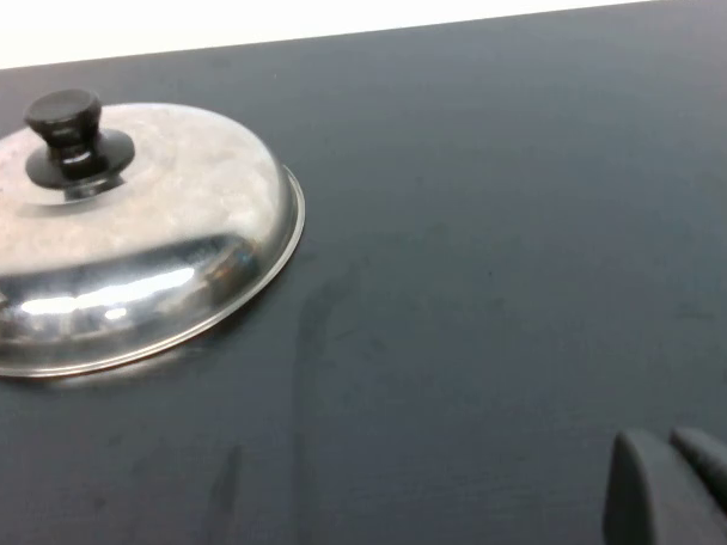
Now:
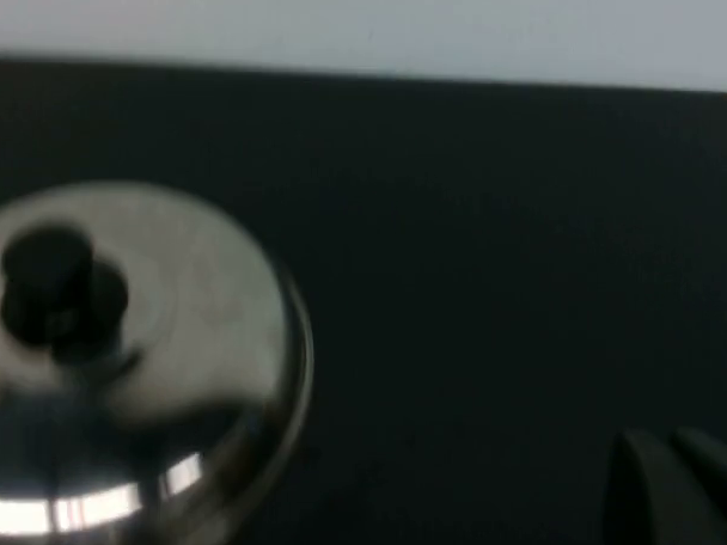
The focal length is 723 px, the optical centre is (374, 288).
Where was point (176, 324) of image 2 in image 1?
[178, 166]
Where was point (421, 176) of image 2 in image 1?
[388, 83]
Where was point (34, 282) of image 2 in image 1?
[52, 118]
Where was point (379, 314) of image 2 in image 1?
[361, 172]
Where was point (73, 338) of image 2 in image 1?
[90, 175]
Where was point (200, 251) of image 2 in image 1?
[194, 124]
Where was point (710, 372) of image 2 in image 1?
[662, 170]
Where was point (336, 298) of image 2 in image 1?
[321, 166]
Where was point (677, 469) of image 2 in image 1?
on the gripper
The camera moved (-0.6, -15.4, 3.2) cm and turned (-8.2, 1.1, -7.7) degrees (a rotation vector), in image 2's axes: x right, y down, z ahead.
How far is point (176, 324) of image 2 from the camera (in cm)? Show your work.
Same point in image 1: (178, 166)
Lens distortion: small
With the camera's turn undone = (178, 166) rotated by (8.2, -1.1, 7.7) degrees = (181, 28)
Disparity in y = 28 - 324 = -296 px
Pixels from centre = 28 - 288 = -260 px
Depth = (focal length · move down - pixels from centre · move ahead) / disparity = (723 · (-15.4) - (-260) · 3.2) / (-296) = (-11134.2 - (-832)) / (-296) = -10302.2 / (-296) = 34.8 cm
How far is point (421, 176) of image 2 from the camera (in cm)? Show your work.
Same point in image 1: (388, 83)
Lens distortion: small
With the camera's turn undone = (388, 83) rotated by (8.2, -1.1, 7.7) degrees = (410, -31)
Disparity in y = -31 - 176 = -207 px
Pixels from centre = -31 - 288 = -319 px
Depth = (focal length · move down - pixels from centre · move ahead) / disparity = (723 · (-15.4) - (-319) · 3.2) / (-207) = (-11134.2 - (-1020.8)) / (-207) = -10113.4 / (-207) = 48.9 cm
